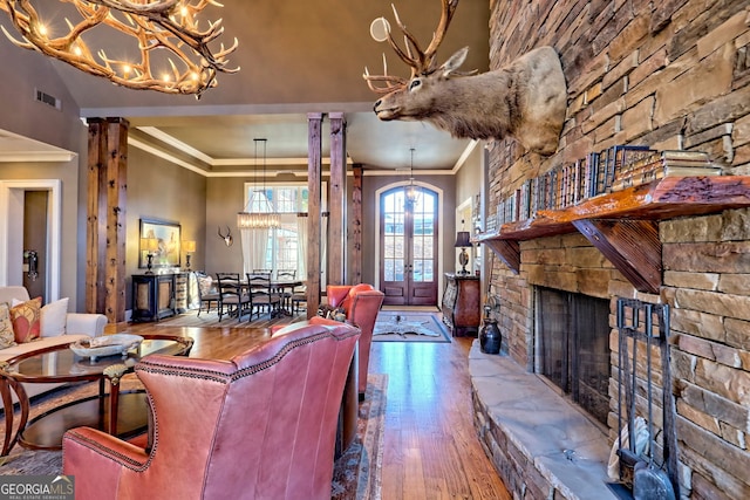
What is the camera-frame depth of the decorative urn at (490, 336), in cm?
326.4
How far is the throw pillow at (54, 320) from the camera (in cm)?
362.9
